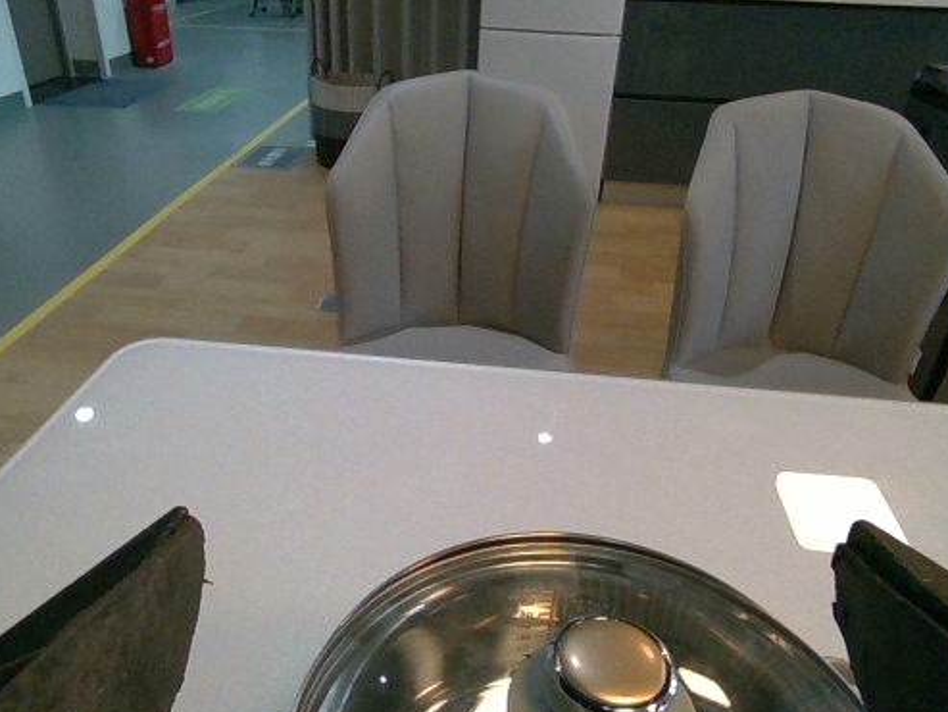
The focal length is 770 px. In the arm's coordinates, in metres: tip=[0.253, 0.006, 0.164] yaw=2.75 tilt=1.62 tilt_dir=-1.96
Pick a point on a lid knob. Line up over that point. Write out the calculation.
Lid knob: at (610, 670)
Spot straight below the gripper: below the picture
Gap right in the picture: about 0.053 m
Gap up in the picture: about 0.106 m
Picture right, in the arm's axes = (cos(yaw), sin(yaw)) = (cos(2.75), sin(2.75)) = (-0.924, 0.382)
Picture up, in the arm's axes = (-sin(yaw), cos(yaw)) = (-0.382, -0.924)
Move = gap right * picture right + gap up * picture up = 0.053 * (-0.924, 0.382) + 0.106 * (-0.382, -0.924) = (-0.089, -0.078) m
Target = tip + move = (0.253, 0.006) + (-0.089, -0.078) = (0.164, -0.072) m
Distance to move = sqrt((-0.089)^2 + (-0.078)^2) = 0.118 m
Lined up before the move (within 0.02 m)? 0.118 >= 0.02, so no
